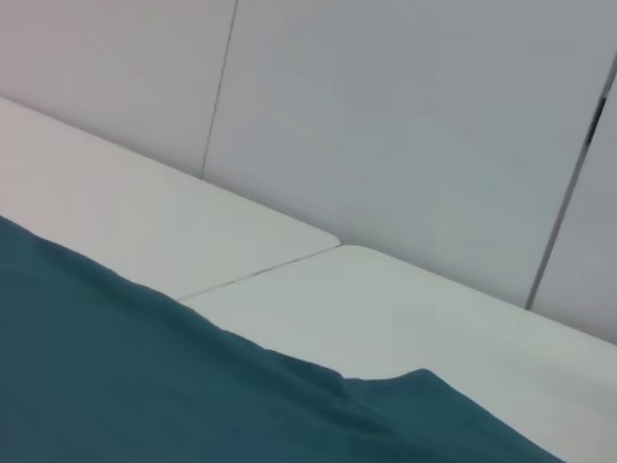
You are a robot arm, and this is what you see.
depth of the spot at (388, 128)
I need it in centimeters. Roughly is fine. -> The spot at (388, 128) sits about 86 cm away.
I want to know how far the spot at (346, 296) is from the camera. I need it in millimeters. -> Somewhere near 725 mm.
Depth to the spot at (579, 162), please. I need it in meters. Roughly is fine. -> Depth: 0.78 m.
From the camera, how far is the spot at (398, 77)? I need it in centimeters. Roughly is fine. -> Depth: 85 cm.
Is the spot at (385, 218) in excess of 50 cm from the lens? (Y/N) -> Y
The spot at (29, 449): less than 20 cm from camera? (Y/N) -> N
